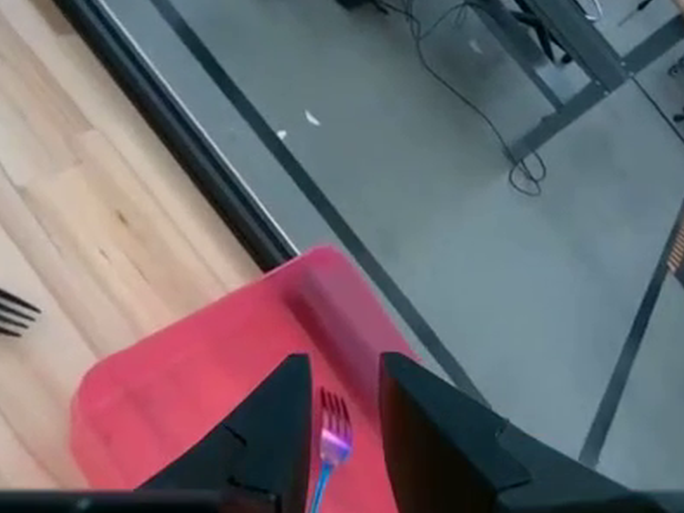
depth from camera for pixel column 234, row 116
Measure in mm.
Along the camera's viewing axis, pixel column 234, row 116 is 1695 millimeters out.
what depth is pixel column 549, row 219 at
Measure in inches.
From where the picture was taken, pixel column 549, row 219 is about 99.0 inches away.
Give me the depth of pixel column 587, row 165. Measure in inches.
The distance from the camera to pixel column 587, row 165 is 118.8 inches.
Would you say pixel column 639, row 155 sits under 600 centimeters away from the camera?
yes
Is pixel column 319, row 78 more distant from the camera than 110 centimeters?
yes
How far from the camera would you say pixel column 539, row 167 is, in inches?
Pixel column 539, row 167 has a depth from the camera of 105.8 inches.
